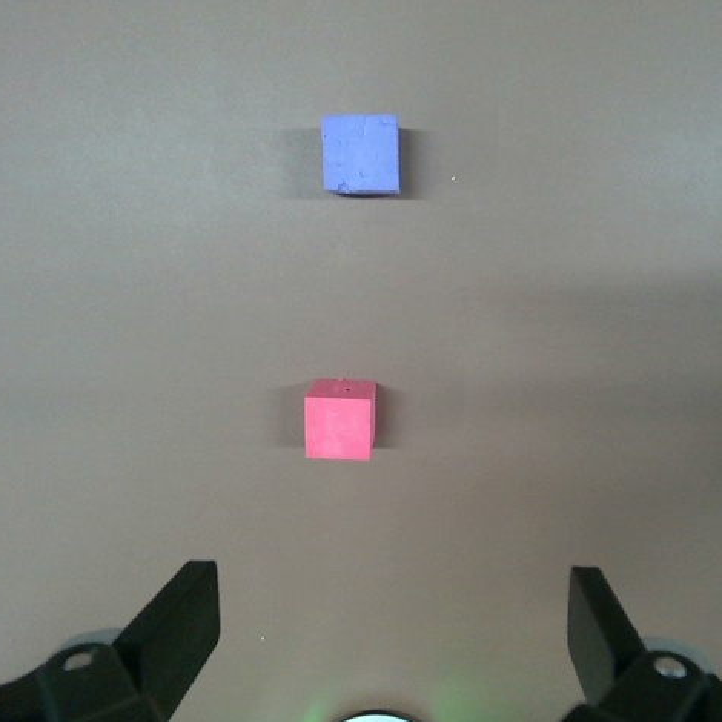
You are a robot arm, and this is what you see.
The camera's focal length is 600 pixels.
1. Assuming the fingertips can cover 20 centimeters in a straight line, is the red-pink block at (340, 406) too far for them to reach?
yes
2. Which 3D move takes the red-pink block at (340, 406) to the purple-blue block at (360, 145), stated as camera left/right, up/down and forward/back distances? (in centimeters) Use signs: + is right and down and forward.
[2.4, -21.5, -5.6]
